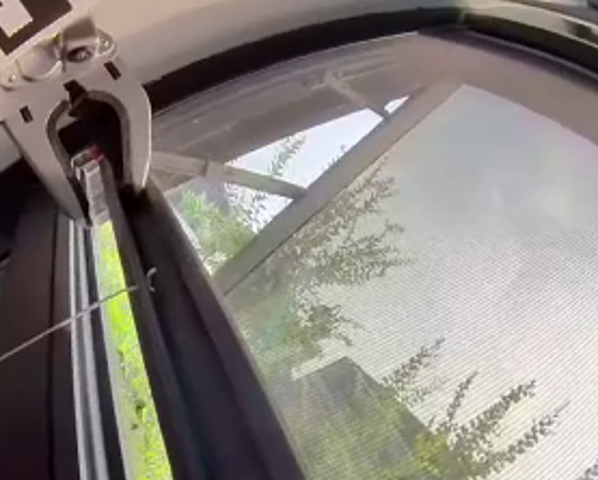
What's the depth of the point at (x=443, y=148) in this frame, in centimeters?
About 60.0 cm from the camera.
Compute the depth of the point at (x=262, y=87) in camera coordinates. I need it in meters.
About 0.495 m from the camera.
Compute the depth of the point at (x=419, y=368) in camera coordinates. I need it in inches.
Estimated at 16.1 in.
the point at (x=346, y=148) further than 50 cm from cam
Yes
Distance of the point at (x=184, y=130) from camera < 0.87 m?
Yes
